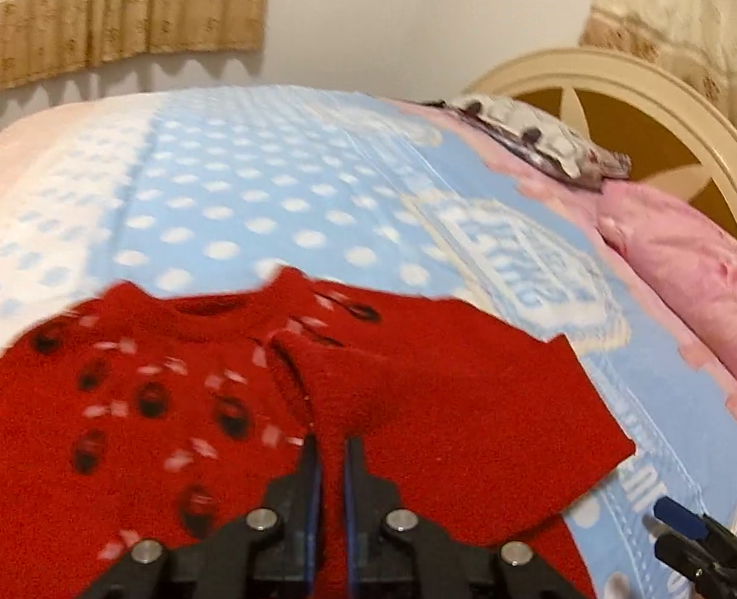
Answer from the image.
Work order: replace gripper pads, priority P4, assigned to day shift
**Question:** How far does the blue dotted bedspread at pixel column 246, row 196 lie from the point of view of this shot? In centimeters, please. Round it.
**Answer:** It's roughly 43cm from the lens.

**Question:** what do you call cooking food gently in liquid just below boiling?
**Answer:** Simmering

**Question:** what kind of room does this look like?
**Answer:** It looks like a bedroom.

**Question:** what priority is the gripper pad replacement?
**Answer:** P4

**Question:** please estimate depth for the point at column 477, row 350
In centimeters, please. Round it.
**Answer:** Somewhere near 30cm.

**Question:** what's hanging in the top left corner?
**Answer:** It's a yellowish-tan curtain.

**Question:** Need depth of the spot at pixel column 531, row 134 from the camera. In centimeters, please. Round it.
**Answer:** About 98cm.

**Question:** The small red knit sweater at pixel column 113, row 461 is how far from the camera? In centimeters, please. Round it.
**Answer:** That's 16cm.

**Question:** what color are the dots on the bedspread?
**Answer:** The dots are white.

